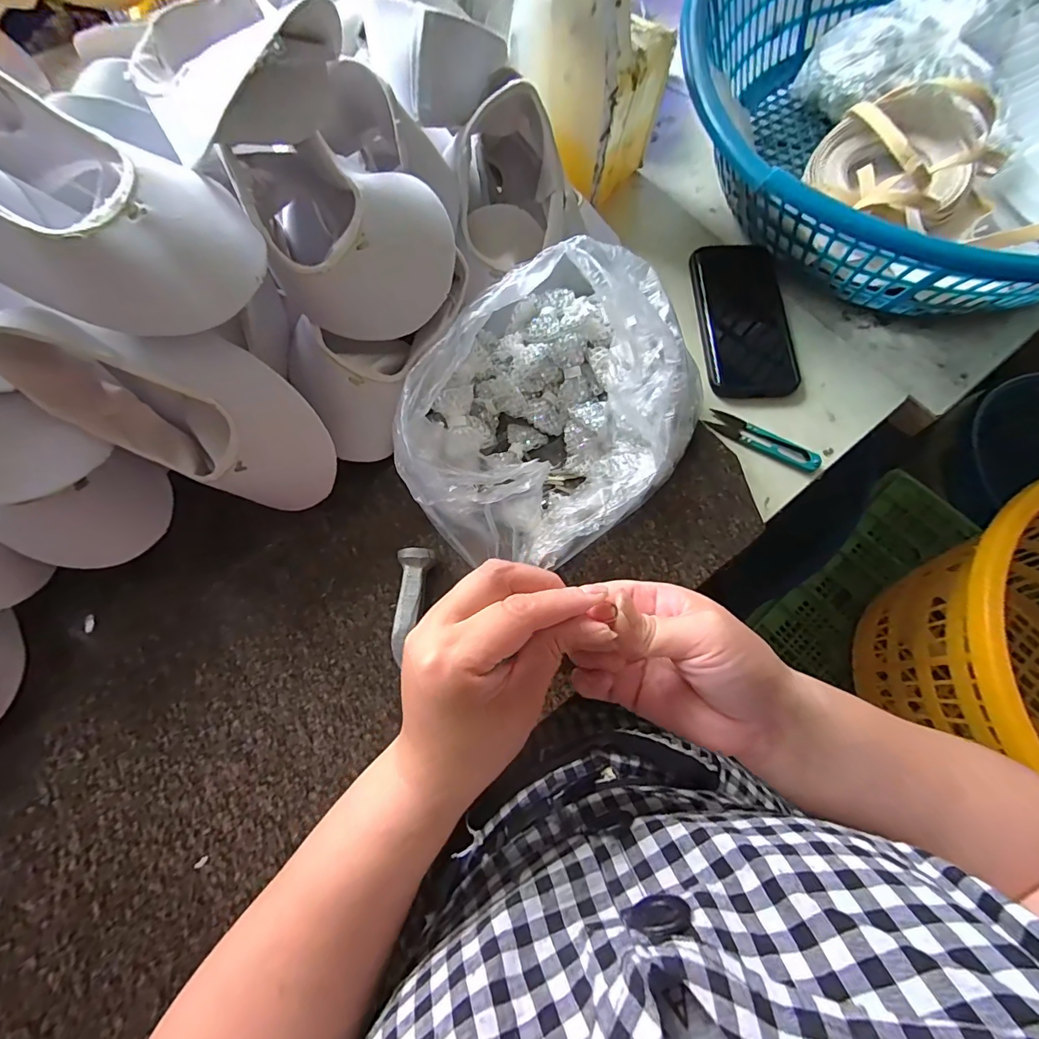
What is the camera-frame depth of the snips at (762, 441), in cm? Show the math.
Opposite edges: (708, 417), (820, 468)
Physical size parallel to the image plane ≈ 11.1 cm
Apparent size = sqrt((820 - 708)^2 + (468 - 417)^2) = 123 px
Focal length ≈ 470 px
Depth = focal length * physical size / apparent size = 470 * 11.1 / 123 = 42.4 cm
